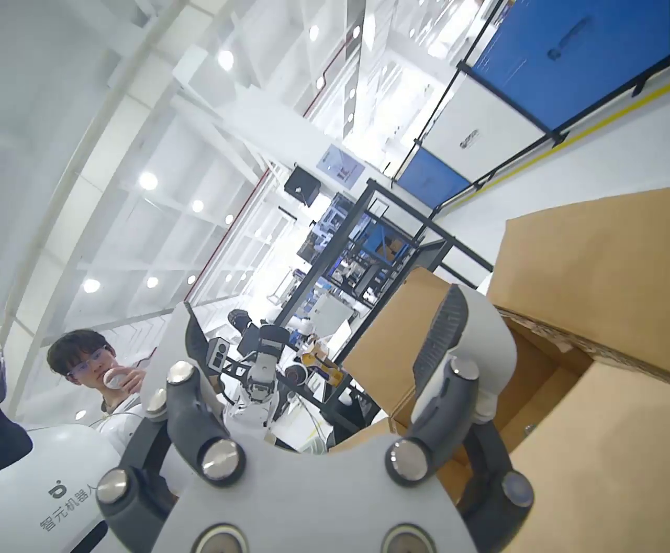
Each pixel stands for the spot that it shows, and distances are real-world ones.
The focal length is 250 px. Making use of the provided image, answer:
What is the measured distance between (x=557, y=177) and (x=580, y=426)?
247.7 centimetres

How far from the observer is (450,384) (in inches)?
2.77

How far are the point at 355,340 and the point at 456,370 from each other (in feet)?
3.705

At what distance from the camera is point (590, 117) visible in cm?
184.1

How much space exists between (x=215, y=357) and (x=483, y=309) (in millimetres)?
475

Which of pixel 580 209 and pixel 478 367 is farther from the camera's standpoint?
pixel 580 209

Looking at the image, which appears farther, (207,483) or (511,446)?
(511,446)

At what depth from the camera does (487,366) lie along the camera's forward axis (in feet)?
0.248

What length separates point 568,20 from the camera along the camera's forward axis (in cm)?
138.8

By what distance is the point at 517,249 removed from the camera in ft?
1.032

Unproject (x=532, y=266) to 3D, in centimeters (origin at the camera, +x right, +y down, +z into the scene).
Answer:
(23.0, -0.5, 28.0)

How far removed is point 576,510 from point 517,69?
2.860 meters

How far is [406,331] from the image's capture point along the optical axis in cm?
40.7

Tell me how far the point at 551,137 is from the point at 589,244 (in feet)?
9.794

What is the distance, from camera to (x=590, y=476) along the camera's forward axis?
0.144m

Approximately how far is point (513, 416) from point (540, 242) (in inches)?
10.69

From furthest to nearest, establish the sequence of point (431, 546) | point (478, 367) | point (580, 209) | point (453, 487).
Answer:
1. point (453, 487)
2. point (580, 209)
3. point (478, 367)
4. point (431, 546)

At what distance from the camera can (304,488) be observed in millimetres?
56

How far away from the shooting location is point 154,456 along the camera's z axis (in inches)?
2.73

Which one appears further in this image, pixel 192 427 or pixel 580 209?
pixel 580 209

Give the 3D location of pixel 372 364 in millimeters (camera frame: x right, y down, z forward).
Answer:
(70, 156, 421)

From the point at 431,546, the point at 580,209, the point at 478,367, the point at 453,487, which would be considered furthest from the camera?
the point at 453,487

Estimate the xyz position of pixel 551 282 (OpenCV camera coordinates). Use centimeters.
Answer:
(22.5, 1.2, 24.8)
